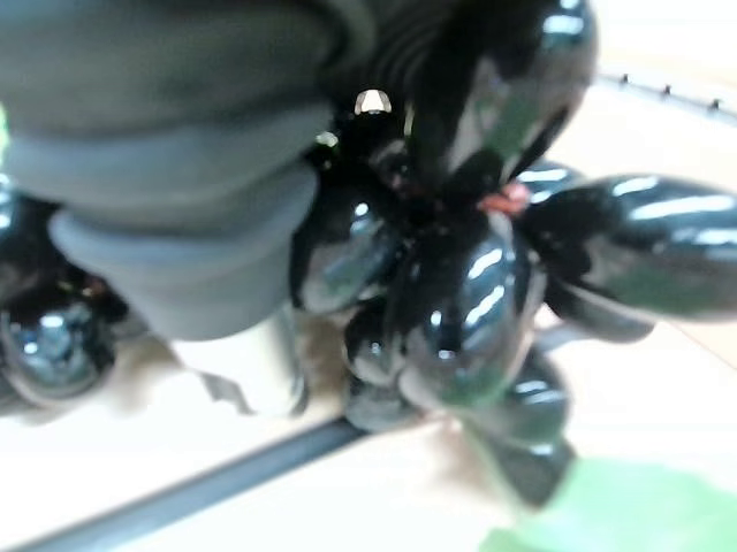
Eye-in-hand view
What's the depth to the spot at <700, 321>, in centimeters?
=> 6.5 cm
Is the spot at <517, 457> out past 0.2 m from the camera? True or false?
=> False
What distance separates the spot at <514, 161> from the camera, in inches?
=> 2.7 in
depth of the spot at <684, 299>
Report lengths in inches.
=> 2.4 in
